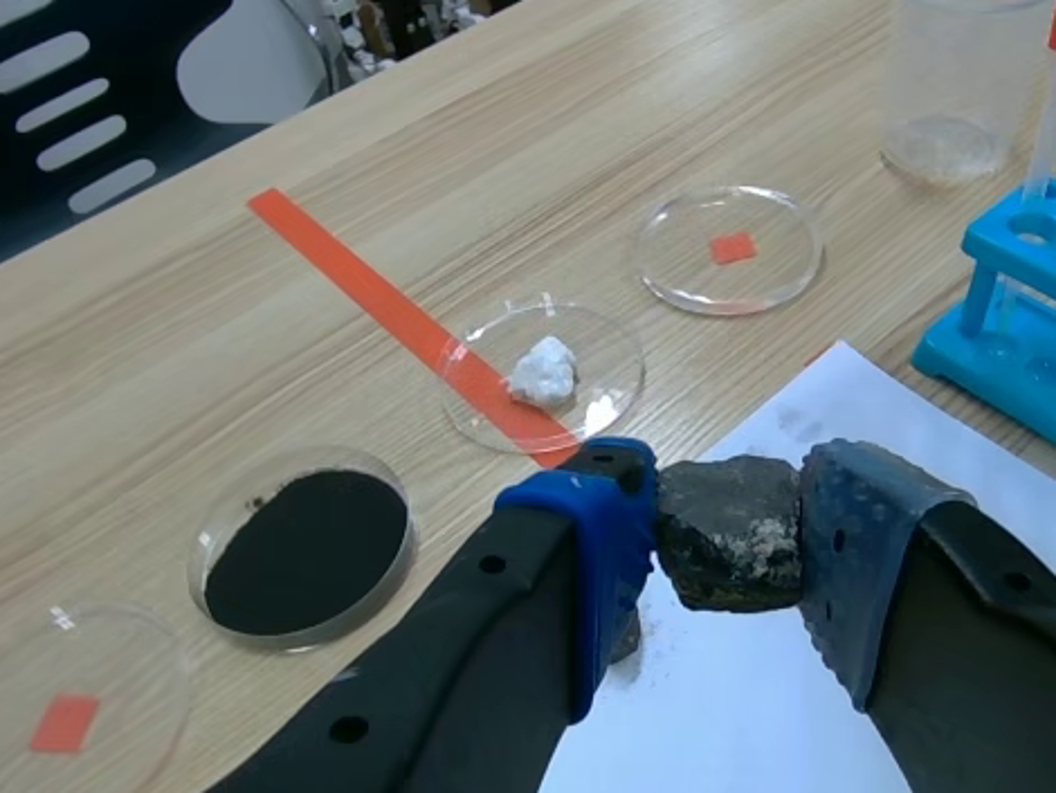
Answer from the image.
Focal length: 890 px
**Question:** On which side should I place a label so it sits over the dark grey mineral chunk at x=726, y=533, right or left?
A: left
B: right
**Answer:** B

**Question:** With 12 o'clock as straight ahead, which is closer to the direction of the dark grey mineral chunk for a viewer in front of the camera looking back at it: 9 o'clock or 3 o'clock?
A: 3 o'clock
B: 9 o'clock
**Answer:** B

